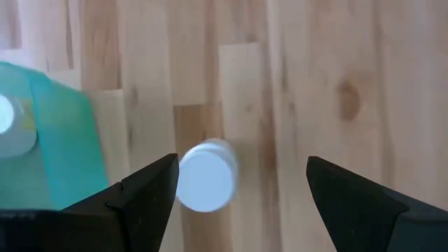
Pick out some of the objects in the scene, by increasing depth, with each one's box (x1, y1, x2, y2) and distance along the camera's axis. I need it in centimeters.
- white bottle: [176, 139, 239, 212]; 13.3 cm
- teal plastic bin: [0, 62, 108, 210]; 15.8 cm
- white bottle: [0, 94, 37, 160]; 18.7 cm

